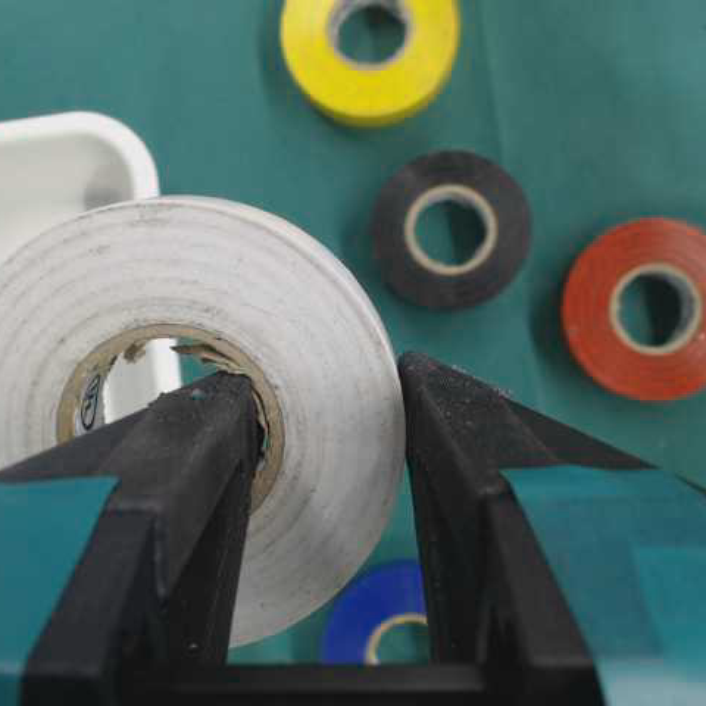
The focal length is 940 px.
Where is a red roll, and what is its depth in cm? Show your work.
Position in the image: (675, 250)
Edge pixels: (614, 392), (696, 229)
Size in the image = √((696 - 614)² + (392 - 229)²) = 182 px
True size ≈ 7.5 cm
Distance = focal length × true size / size in the image = 940 × 7.5 / 182 = 38.7 cm
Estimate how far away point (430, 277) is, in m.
0.394
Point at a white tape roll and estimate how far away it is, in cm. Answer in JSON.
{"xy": [221, 268], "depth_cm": 14.4}
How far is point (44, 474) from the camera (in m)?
0.103
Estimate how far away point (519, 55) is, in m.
0.413
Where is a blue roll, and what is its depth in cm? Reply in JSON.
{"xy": [381, 599], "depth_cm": 39.1}
